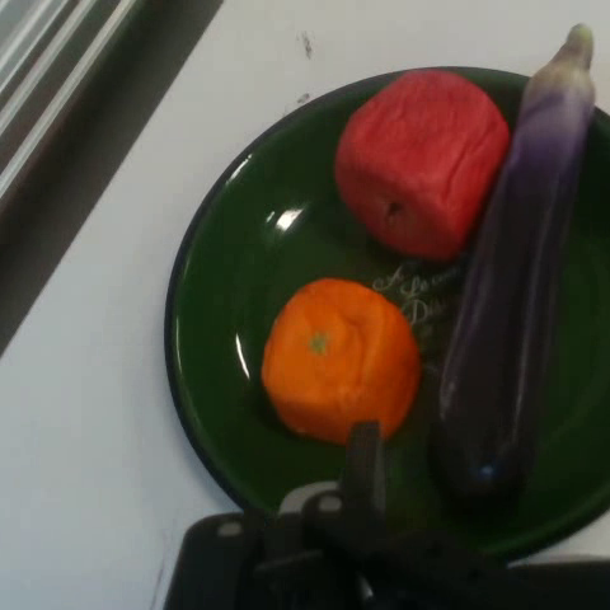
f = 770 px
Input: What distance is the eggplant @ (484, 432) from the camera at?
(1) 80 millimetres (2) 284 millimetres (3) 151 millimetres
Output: 2
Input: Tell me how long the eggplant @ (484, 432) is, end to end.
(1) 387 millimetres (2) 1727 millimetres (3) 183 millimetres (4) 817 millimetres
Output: 3
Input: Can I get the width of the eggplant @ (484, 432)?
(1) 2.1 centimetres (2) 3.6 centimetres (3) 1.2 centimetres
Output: 2
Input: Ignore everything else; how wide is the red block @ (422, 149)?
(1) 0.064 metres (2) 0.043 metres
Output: 1
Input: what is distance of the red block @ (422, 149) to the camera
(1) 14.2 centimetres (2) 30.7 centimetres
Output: 2
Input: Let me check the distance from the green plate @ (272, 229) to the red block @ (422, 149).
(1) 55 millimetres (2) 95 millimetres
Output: 2
